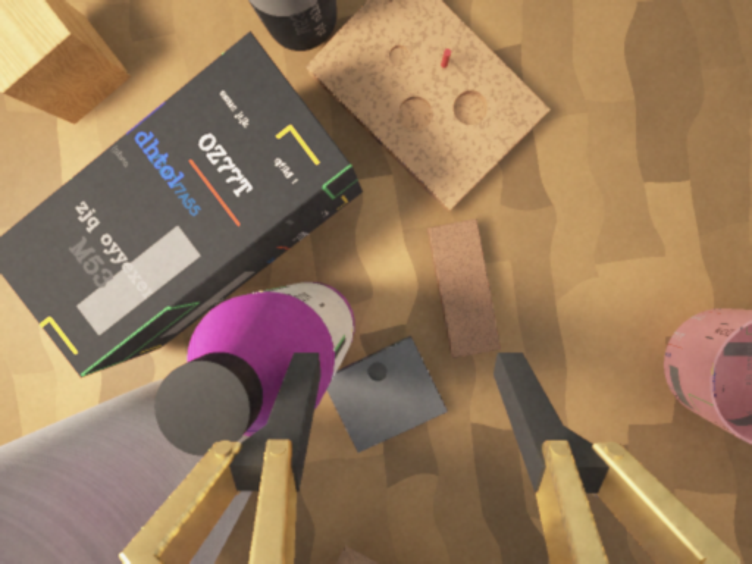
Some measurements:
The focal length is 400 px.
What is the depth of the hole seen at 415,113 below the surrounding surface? 0.5 centimeters.
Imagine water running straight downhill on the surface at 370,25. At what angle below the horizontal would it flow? 0 degrees.
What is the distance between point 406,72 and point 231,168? 13.8 centimeters.
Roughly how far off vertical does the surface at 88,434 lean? 2 degrees.
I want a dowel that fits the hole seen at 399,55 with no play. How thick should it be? 1.4 centimeters.
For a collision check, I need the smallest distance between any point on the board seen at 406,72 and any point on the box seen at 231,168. 1.9 centimeters.
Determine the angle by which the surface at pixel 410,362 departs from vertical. 89 degrees.
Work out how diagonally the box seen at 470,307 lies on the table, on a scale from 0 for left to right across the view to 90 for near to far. 79 degrees.
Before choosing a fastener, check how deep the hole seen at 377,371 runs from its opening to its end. 0.6 centimeters.
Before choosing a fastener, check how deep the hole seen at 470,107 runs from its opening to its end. 0.7 centimeters.
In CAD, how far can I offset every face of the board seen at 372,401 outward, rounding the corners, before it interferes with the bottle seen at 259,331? 0.6 centimeters.
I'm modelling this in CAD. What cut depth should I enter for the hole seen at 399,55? 0.4 centimeters.
